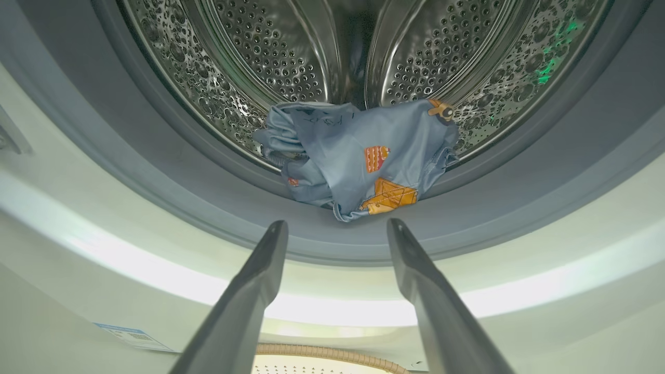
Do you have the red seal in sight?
nope

Can the camera see the grey seal right now?
yep

